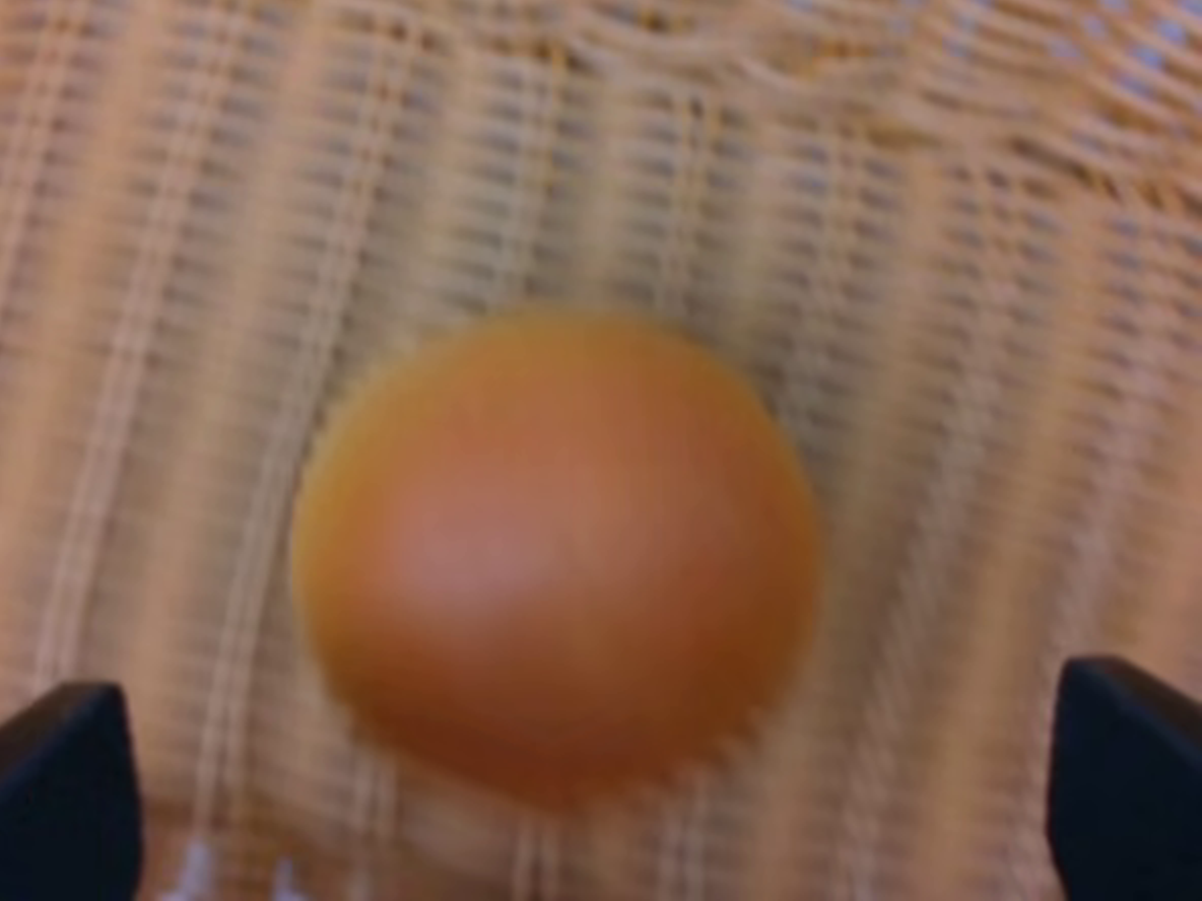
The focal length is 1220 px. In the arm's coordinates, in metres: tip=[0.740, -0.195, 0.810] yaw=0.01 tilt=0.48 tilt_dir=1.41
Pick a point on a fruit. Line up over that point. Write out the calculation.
Fruit: at (553, 546)
Spot straight below the gripper: (538, 654)
Error right in the image ≈ -0.002 m
Error up in the image ≈ 0.018 m
Image right, in the arm's axes = (cos(yaw), sin(yaw)) = (cos(0.01), sin(0.01)) = (1.000, 0.010)
Image up, in the arm's axes = (-sin(yaw), cos(yaw)) = (-0.010, 1.000)
Move = error right × image right + error up × image up = -0.002 × (1.000, 0.010) + 0.018 × (-0.010, 1.000) = (-0.002, 0.018) m
Goal = tip + move = (0.740, -0.195) + (-0.002, 0.018) = (0.738, -0.177) m
Distance to move = √((-0.002)² + 0.018²) = 0.018 m
Lined up before the move (within 0.02 m)? 0.018 < 0.02, so yes
